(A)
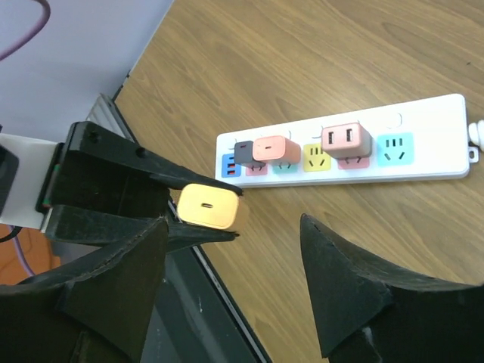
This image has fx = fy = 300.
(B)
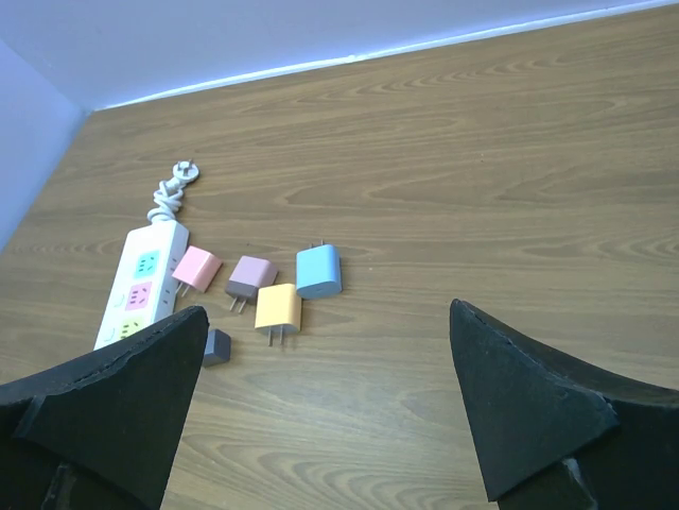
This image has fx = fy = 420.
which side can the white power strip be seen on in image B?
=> Left
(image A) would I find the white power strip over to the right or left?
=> Right
